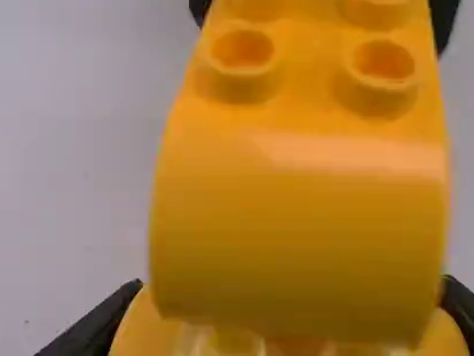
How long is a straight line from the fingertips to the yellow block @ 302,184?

About 0.056 meters

